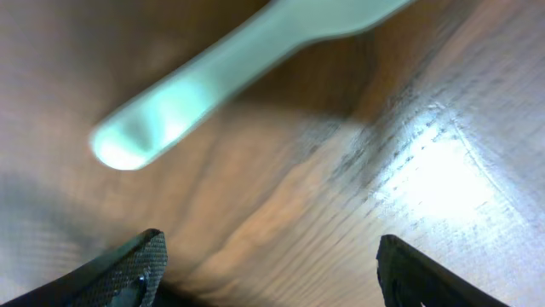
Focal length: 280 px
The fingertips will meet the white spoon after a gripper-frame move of 5.3 cm left, 3.2 cm up and 3.7 cm forward.
